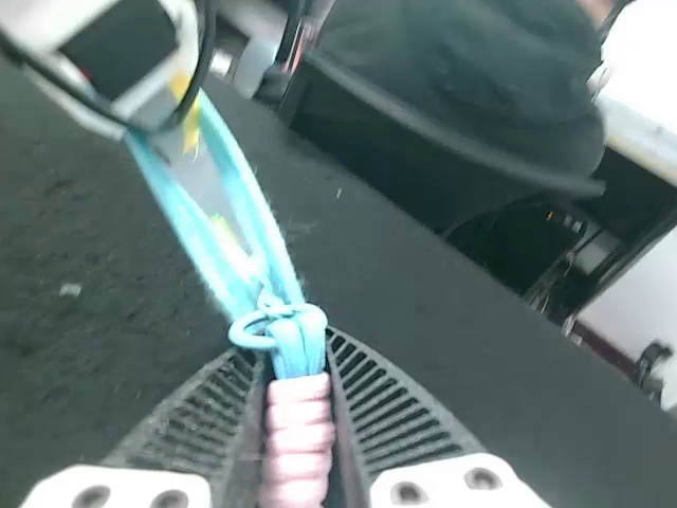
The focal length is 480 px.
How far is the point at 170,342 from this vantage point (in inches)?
12.37

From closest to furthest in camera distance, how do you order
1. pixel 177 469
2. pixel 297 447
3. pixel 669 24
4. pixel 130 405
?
pixel 177 469 → pixel 297 447 → pixel 130 405 → pixel 669 24

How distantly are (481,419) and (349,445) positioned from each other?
31.0cm

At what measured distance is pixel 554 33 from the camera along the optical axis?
1.875 feet

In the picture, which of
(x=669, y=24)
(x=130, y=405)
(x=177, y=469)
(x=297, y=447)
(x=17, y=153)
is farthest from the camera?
(x=669, y=24)

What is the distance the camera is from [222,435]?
0.091 metres

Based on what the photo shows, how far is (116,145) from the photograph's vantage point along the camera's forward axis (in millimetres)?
434

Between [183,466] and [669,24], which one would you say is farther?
[669,24]

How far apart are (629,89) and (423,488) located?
201.5 cm

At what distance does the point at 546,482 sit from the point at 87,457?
1.004 feet

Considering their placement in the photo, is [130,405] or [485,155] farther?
[485,155]

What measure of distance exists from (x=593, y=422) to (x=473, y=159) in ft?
1.027

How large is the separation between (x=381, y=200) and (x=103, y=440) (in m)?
0.365

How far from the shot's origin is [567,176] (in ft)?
2.082

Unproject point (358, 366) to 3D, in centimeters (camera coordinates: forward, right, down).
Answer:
(11.5, 0.6, 2.8)

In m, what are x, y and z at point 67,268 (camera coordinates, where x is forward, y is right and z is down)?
(0.325, -0.180, 0.013)

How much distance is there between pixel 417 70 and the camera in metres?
0.581

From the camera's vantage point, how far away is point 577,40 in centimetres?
58.2

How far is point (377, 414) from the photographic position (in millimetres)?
98

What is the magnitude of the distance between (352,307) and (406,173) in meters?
0.272

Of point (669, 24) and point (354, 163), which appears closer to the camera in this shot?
point (354, 163)

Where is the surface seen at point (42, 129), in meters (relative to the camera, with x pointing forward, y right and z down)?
(0.413, -0.250, -0.103)

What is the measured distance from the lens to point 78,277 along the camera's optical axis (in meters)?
0.323
